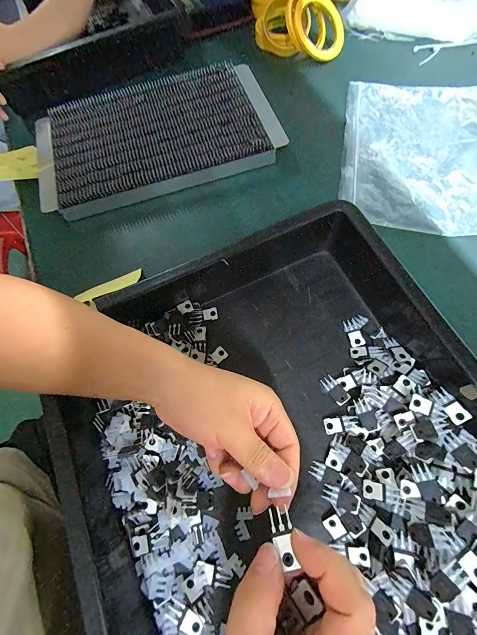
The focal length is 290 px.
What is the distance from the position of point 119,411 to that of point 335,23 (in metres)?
0.793

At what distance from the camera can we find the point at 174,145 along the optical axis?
446mm

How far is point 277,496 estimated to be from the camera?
0.653 feet

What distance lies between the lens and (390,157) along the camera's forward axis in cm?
44.4

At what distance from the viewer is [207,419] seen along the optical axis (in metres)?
0.204

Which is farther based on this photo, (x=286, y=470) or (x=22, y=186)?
(x=22, y=186)

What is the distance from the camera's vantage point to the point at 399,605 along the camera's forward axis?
0.231 meters

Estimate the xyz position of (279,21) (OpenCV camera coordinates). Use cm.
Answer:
(8.4, -60.0, 58.0)

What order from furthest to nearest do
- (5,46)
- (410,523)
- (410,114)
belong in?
(5,46), (410,114), (410,523)

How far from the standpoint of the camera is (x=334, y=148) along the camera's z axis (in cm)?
45.5

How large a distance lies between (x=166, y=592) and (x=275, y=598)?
0.161m

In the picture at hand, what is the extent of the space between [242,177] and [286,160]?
7.5cm

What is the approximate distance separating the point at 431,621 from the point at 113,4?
1.080 m

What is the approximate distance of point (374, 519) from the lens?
25.8 cm

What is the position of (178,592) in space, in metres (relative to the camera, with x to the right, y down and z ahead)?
(-0.054, 0.247, 0.257)

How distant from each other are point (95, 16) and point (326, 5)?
0.480 meters

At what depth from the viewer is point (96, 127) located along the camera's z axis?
46.7cm

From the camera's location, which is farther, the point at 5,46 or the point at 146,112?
the point at 5,46

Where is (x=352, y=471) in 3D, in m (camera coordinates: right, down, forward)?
(0.112, 0.152, 0.282)

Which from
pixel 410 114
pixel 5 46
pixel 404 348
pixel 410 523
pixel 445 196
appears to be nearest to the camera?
pixel 410 523

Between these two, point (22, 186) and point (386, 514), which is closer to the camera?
point (386, 514)

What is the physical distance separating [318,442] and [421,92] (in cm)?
60.6

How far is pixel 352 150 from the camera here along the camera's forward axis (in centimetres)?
44.5
